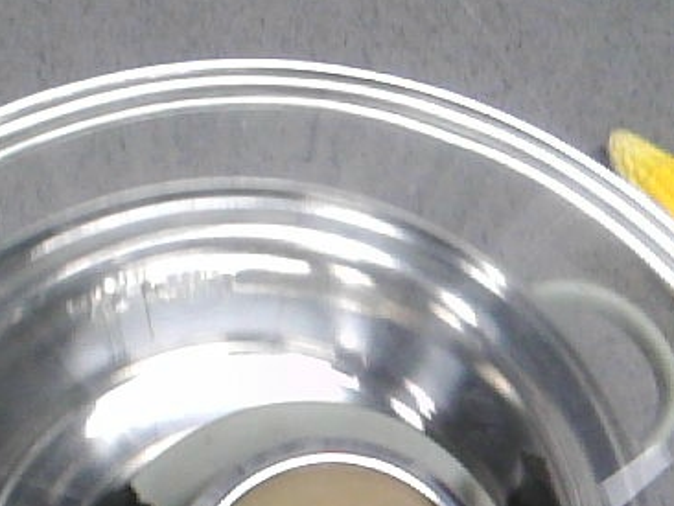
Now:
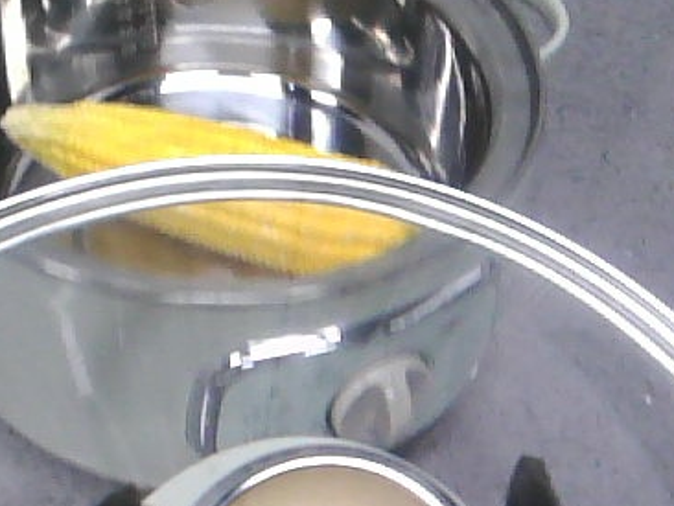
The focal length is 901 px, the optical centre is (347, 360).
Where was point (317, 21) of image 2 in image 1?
[340, 320]
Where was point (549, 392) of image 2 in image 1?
out of view
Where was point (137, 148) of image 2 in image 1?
out of view
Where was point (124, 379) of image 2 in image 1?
out of view
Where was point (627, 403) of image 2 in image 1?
out of view
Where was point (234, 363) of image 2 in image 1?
out of view
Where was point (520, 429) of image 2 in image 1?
out of view
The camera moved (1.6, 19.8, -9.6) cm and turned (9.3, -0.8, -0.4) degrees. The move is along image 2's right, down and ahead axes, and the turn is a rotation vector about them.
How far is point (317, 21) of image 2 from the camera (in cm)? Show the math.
Match in image 1: (340, 320)
Lens distortion: small
Corrected for the turn = (340, 320) rotated by (-9.3, 0.8, 0.4) degrees = (352, 467)
Disparity in y = 467 - 21 = 446 px
Pixels from centre = 467 - 360 = 107 px
Depth = (focal length * move down - pixels from centre * move ahead) / disparity = (901 * 19.8 - 107 * (-9.6)) / 446 = (17839.8 - (-1027.2)) / 446 = 18867 / 446 = 42.3 cm
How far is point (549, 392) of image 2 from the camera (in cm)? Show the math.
Match in image 1: out of view, so can't triangulate
Estimated depth ~ 42.6 cm
